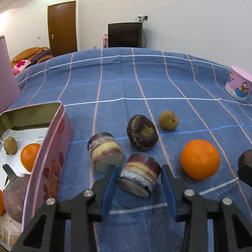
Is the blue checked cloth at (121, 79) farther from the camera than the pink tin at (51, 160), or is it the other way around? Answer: The blue checked cloth
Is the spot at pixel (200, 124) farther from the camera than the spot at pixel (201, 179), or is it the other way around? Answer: The spot at pixel (200, 124)
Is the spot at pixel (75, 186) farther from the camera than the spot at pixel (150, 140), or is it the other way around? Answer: The spot at pixel (150, 140)
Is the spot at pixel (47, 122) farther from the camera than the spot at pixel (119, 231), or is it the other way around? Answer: The spot at pixel (47, 122)
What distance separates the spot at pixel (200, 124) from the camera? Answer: 19.0 cm
